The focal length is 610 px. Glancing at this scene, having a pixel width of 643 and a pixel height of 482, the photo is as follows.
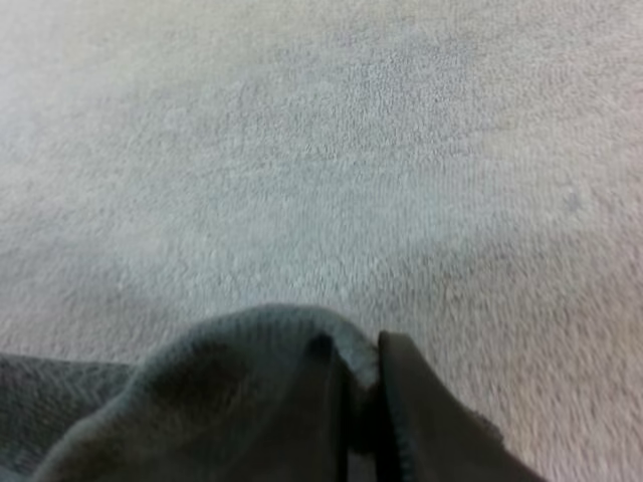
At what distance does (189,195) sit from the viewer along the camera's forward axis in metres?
0.33

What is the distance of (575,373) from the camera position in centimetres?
22.2

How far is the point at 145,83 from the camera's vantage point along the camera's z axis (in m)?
0.36

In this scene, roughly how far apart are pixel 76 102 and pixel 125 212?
0.09 meters

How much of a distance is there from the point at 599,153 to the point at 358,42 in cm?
13.0

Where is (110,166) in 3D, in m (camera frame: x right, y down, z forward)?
(-0.127, -0.049, 0.357)

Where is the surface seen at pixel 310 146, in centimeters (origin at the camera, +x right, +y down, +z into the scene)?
(-0.9, -5.2, 30.1)

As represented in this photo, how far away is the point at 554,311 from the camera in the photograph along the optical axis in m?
0.23

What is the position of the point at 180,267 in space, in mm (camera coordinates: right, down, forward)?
(-76, 9, 315)

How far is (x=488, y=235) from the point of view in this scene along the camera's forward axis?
0.822ft

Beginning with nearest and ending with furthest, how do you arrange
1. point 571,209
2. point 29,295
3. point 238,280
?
point 571,209 → point 238,280 → point 29,295

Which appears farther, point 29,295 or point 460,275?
point 29,295

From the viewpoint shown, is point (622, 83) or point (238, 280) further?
point (238, 280)

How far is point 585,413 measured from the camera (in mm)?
217

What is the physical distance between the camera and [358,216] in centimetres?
27.9

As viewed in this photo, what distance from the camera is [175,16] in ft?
1.21

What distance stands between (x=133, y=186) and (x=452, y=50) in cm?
18.6

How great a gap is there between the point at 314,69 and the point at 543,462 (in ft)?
0.69

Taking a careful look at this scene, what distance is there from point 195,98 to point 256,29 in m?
0.05

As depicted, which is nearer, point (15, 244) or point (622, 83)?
point (622, 83)

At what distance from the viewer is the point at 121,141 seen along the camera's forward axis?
359mm

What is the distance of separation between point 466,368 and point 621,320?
58 mm

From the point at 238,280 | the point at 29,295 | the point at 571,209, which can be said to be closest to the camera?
the point at 571,209
